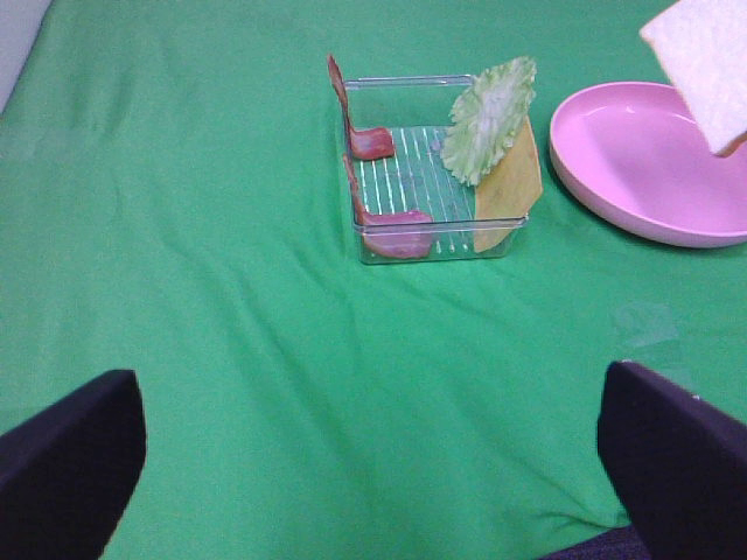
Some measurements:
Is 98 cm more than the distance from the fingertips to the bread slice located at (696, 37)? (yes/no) Yes
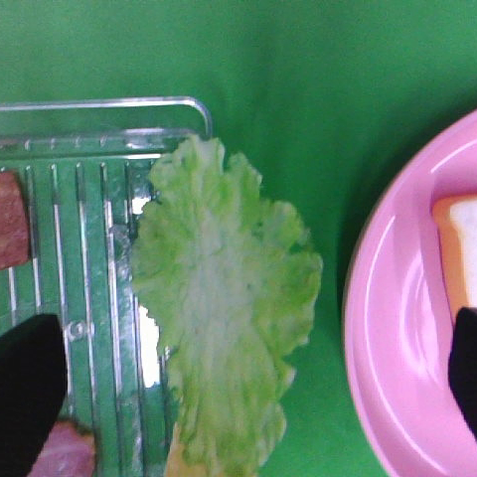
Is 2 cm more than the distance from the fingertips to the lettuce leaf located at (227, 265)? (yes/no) No
